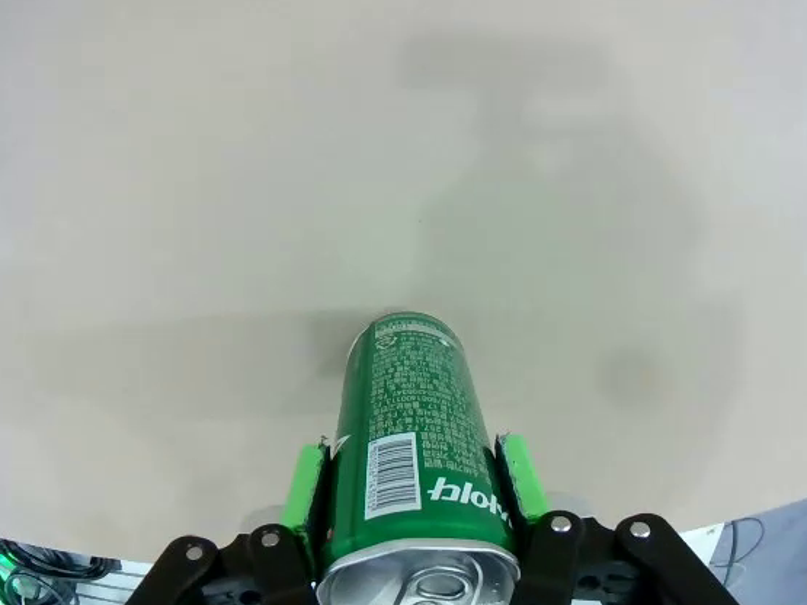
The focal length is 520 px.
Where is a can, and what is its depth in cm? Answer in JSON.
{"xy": [419, 559], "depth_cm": 10.5}
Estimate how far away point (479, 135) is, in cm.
19.8
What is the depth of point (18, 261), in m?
0.200
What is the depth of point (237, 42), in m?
0.178
